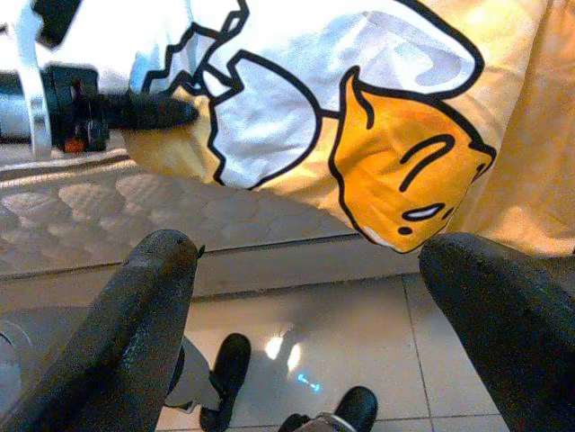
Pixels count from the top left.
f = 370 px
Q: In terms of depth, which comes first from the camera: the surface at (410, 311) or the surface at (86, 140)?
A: surface at (86, 140)
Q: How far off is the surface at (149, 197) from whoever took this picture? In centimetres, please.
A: 40
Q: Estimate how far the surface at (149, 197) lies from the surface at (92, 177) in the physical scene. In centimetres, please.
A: 6
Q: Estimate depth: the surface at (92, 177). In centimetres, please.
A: 37
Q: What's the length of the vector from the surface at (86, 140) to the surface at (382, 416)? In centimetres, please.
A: 65
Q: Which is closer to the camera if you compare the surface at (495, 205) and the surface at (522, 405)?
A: surface at (522, 405)
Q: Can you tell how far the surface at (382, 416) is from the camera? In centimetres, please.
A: 66
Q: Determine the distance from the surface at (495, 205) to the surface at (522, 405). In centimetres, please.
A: 34
